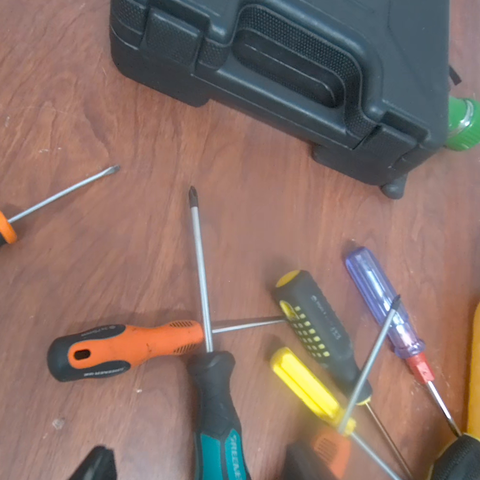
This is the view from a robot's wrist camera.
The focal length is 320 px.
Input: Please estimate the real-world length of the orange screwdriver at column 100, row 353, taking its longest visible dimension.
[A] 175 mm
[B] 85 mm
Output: B
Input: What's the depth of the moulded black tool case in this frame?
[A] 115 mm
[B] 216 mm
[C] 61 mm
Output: B
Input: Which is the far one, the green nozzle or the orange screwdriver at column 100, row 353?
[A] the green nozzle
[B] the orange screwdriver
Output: A
